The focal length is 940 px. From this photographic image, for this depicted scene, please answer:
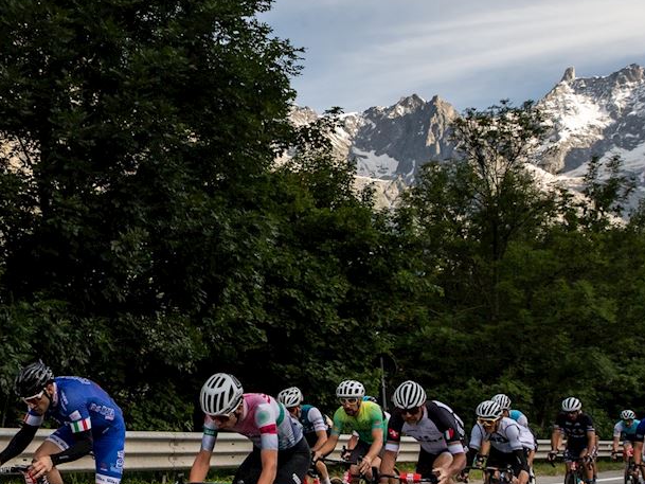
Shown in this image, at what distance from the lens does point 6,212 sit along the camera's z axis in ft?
51.8

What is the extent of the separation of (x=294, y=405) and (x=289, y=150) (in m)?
15.1

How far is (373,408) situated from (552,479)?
1633 cm

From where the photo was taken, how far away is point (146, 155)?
1710 cm

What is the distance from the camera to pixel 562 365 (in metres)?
34.2

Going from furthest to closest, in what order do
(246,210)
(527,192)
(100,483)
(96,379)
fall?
(527,192) → (246,210) → (96,379) → (100,483)

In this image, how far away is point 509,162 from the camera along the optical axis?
130 feet

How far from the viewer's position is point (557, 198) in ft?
136

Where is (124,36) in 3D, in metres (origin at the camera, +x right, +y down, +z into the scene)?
(-3.67, -3.77, 17.48)

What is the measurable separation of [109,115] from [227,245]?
3.33m

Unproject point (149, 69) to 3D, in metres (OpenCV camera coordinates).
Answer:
(-3.24, -3.20, 17.65)

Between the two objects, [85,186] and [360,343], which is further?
[360,343]

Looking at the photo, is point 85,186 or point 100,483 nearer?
point 100,483

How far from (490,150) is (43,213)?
26.2m

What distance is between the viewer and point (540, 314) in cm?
3445

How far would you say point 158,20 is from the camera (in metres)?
19.2

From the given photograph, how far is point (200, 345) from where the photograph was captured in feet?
58.5

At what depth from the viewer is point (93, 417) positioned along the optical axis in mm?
6787

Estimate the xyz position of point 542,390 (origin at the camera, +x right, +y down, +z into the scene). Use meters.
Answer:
(7.94, 5.44, 34.77)

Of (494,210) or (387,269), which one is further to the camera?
(494,210)

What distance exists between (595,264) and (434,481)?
100 ft

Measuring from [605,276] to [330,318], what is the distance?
2357 cm

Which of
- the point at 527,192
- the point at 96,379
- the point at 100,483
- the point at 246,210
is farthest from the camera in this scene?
the point at 527,192
